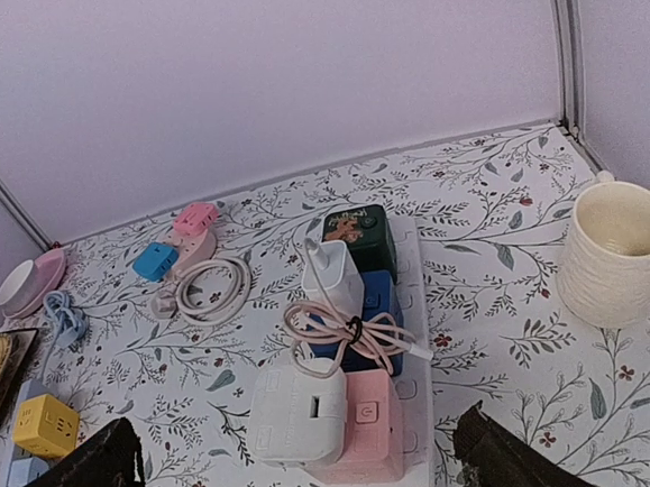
### Compared with the dark green cube at pixel (358, 227), does the pink cube at pixel (372, 423) need the focus ring turned more toward minimum focus?
yes

### A scanner reads this picture one horizontal line at a time, beginning with the bottom line. Which of the white adapter at pixel (296, 411) or the dark green cube at pixel (358, 227) does it reach first?
the white adapter

